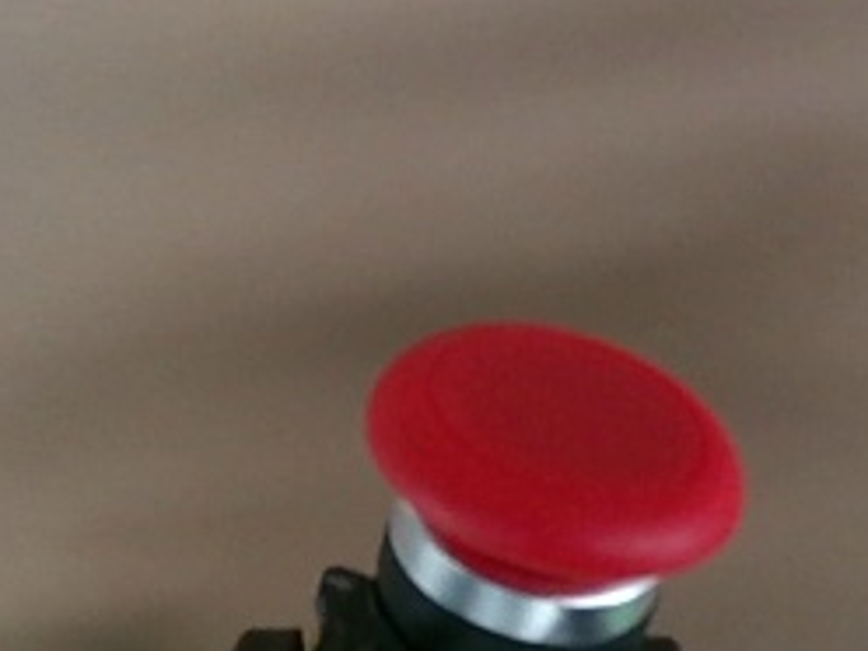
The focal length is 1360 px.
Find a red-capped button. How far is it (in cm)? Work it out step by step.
Location: (558, 463)
Opposite edges: (376, 460), (736, 460)
Span in the image = 736 - 376 = 360 px
Actual span ≈ 3.8 cm
Distance = focal length · actual span / span in the image = 1360 · 3.8 / 360 = 14.4 cm
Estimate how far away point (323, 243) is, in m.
0.427
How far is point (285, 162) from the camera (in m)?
0.422
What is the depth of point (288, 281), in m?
0.433
